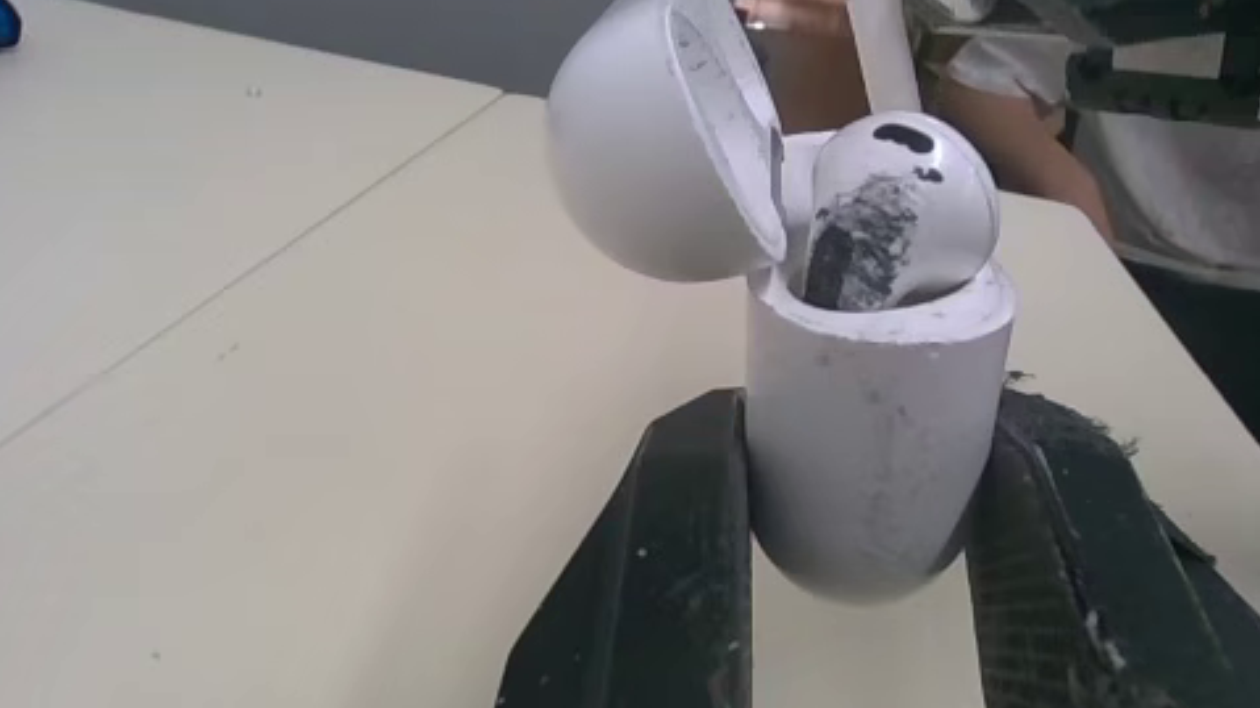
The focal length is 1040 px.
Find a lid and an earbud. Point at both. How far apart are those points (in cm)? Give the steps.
Lid: pixel (661, 114), depth ≈ 6.9 cm
Earbud: pixel (903, 188), depth ≈ 7.7 cm
Gap across the image ≈ 1.8 cm
Depth gap = 7.7 - 6.9 = 0.8 cm
Straight-line distance = sqrt(gap across the image^2 + depth gap^2) = sqrt(1.8^2 + 0.8^2) = 2.0 cm
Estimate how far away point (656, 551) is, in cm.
6.8
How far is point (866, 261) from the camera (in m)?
0.077
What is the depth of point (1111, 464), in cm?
7.6
